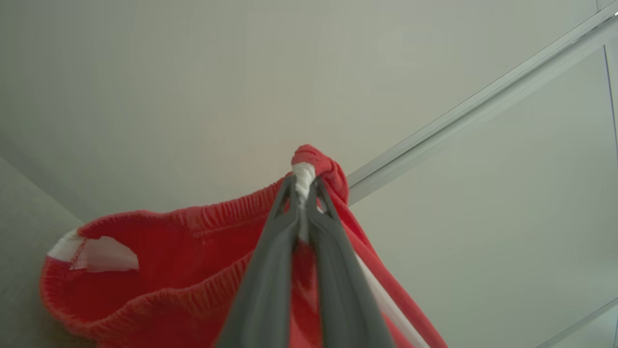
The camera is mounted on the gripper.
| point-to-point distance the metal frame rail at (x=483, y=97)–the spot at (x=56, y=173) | 88.8 cm |
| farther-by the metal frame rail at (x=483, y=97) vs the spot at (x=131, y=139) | 7.8 cm |
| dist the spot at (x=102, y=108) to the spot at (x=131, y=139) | 7.0 cm |
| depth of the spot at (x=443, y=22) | 44.7 cm |
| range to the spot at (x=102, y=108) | 40.9 cm |
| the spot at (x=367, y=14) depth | 42.4 cm |
